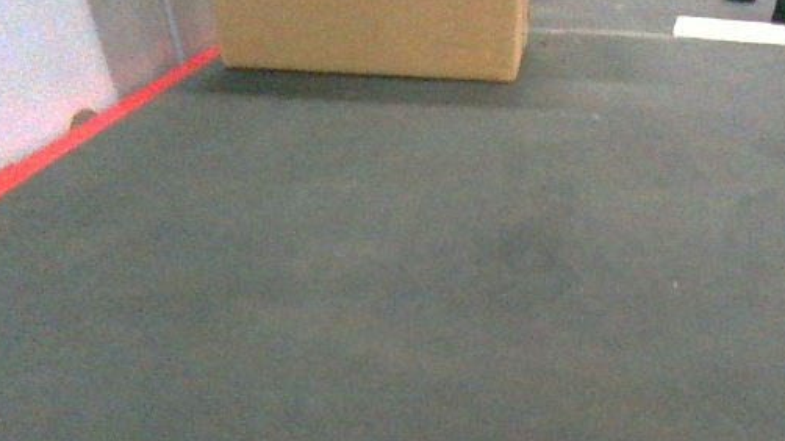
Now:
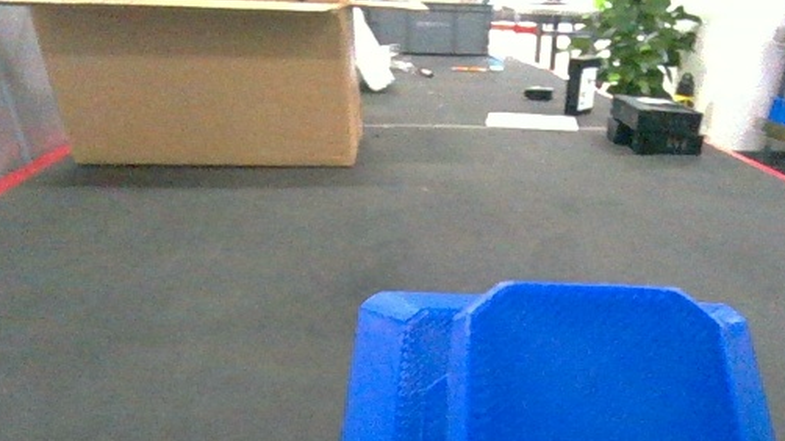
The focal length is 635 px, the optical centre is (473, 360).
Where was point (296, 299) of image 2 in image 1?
[436, 255]
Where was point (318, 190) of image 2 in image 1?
[472, 110]
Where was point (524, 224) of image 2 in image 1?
[718, 172]
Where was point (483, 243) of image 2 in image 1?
[665, 195]
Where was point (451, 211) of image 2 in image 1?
[626, 149]
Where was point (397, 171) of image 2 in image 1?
[565, 91]
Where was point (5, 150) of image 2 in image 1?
[159, 50]
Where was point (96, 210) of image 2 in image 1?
[237, 123]
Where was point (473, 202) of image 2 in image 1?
[654, 138]
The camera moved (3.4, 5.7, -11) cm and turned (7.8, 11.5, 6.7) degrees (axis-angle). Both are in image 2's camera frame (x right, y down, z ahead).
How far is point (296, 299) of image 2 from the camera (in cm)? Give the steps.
In image 1: (436, 255)
Lens distortion: small
Without the rotation = (436, 255) rotated by (-7.8, -11.5, -6.7) degrees = (299, 353)
Parallax in y = 353 - 299 = 54 px
Pixels from centre = 353 - 360 = -7 px
Depth = (focal length · move down - pixels from centre · move ahead) / parallax = (635 · 5.7 - (-7) · (-11)) / 54 = (3619.5 - 77) / 54 = 3542.5 / 54 = 65.6 cm
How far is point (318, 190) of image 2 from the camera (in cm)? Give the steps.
In image 1: (472, 110)
Lens distortion: small
Without the rotation = (472, 110) rotated by (-7.8, -11.5, -6.7) degrees = (322, 210)
Parallax in y = 210 - 190 = 20 px
Pixels from centre = 210 - 360 = -150 px
Depth = (focal length · move down - pixels from centre · move ahead) / parallax = (635 · 5.7 - (-150) · (-11)) / 20 = (3619.5 - 1650) / 20 = 1969.5 / 20 = 98.5 cm
